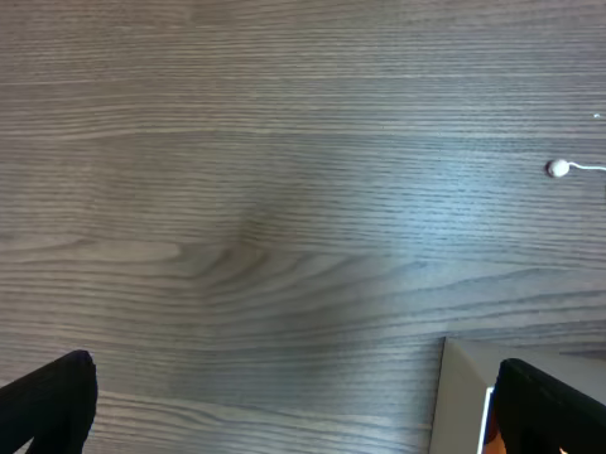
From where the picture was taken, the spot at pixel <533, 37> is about 11.5 inches away.
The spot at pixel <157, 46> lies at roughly 12.7 inches from the camera.
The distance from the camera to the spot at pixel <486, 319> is 11.7 inches.
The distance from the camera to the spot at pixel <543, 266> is 11.5 inches.
